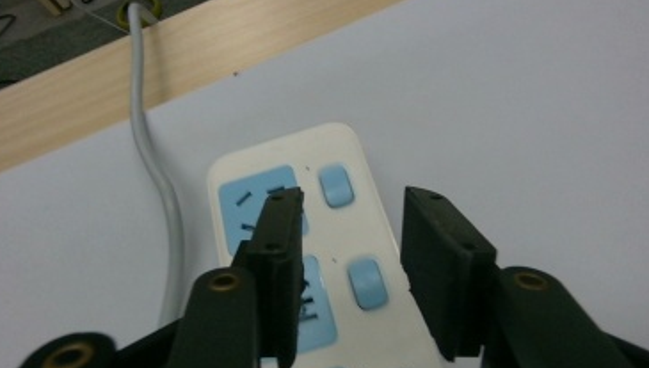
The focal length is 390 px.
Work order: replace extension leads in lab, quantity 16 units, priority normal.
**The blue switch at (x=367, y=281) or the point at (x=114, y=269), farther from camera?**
the point at (x=114, y=269)

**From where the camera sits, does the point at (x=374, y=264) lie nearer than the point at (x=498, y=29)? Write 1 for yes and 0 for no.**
1

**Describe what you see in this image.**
Two black gripper fingers hover over a white power strip with light blue sockets and switches, which lies on a white surface near a grey cable and a light wood edge.

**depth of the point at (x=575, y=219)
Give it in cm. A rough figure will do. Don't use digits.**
seventeen centimetres

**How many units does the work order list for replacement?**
The work order lists 16 units.

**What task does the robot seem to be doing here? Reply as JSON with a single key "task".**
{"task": "reaching toward a power strip, perhaps to press a switch or grasp it"}

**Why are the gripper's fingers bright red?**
They aren't red; they're black.

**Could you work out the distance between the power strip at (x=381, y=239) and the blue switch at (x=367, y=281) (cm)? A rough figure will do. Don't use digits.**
two centimetres

